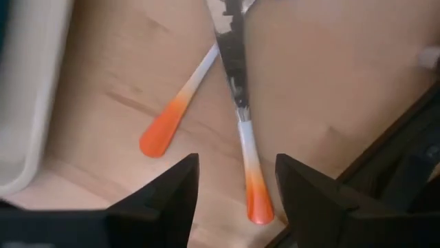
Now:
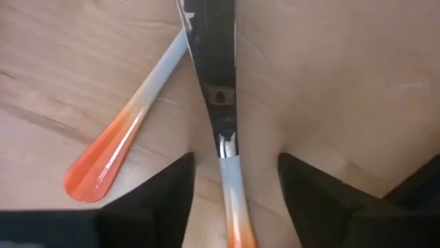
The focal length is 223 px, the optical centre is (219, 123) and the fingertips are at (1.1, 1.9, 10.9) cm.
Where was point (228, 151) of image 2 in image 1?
[243, 116]
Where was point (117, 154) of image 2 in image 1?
[173, 123]
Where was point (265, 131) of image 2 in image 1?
[270, 109]
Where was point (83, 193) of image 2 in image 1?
[150, 150]
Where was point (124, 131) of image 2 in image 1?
[178, 107]
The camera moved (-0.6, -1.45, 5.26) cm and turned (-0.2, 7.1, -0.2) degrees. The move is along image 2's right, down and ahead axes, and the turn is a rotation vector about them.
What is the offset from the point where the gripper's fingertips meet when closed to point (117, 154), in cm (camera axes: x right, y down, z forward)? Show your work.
In image 1: (173, 123)
Lens distortion: small
With the camera's turn undone = (173, 123) rotated by (0.2, -7.1, 0.2) degrees = (143, 122)
Shift in y = 122 − 154 = -32 px
Pixels from centre = 122 − 123 = -1 px
Depth = (focal length × move down − pixels from centre × move ahead) / shift = (223 × (-1.45) − (-1) × 5.26) / (-32) = (-323.35 − (-5.26)) / (-32) = -318.09 / (-32) = 9.9 cm
Right of the camera = (x − centre x) × depth / focal length = (117 − 219) × 9.9 / 223 = -4.5 cm
Down from the camera = (y − centre y) × depth / focal length = (154 − 123) × 9.9 / 223 = 1.4 cm
From the fingertips = (right, down, depth) − fingertips = (-4.5, 1.4, 9.9) − (1.1, 1.9, 10.9) = (-5.6, -0.5, -1.0) cm
If I closed now, would that point be between the fingertips? no
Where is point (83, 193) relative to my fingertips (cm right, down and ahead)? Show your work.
In image 1: (150, 150)
Lens distortion: small
With the camera's turn undone = (150, 150) rotated by (0.2, -7.1, 0.2) degrees = (118, 150)
Shift in y = 150 − 193 = -43 px
Pixels from centre = 150 − 123 = 27 px
Depth = (focal length × move down − pixels from centre × move ahead) / shift = (223 × (-1.45) − 27 × 5.26) / (-43) = (-323.35 − 142.02) / (-43) = -465.37 / (-43) = 10.8 cm
Right of the camera = (x − centre x) × depth / focal length = (83 − 219) × 10.8 / 223 = -6.6 cm
Down from the camera = (y − centre y) × depth / focal length = (193 − 123) × 10.8 / 223 = 3.4 cm
From the fingertips = (right, down, depth) − fingertips = (-6.6, 3.4, 10.8) − (1.1, 1.9, 10.9) = (-7.7, 1.5, -0.1) cm
If I closed now, would that point be between the fingertips? no
